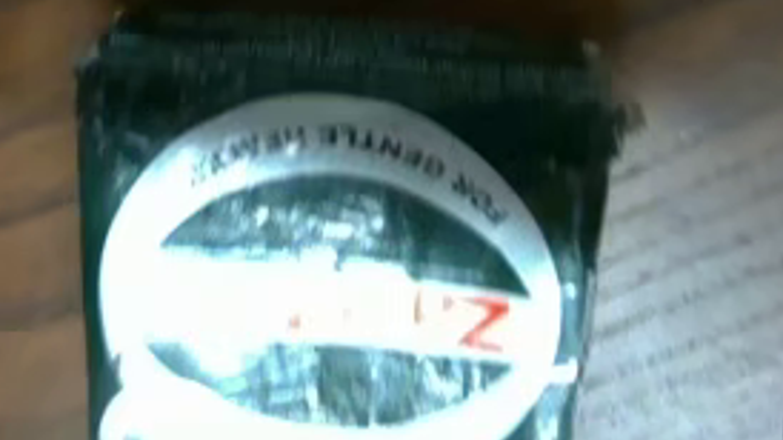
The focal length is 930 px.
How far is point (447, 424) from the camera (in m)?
0.115
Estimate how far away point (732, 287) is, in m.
0.132
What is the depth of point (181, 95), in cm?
10.7
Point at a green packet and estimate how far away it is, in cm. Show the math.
Position in the image: (347, 170)
Edge pixels: (82, 240), (589, 288)
Size in pixels = √((589 − 82)² + (288 − 240)²) = 509 px
Real size ≈ 6.0 cm
Depth = focal length × real size ÷ size in pixels = 930 × 6.0 ÷ 509 = 11.0 cm
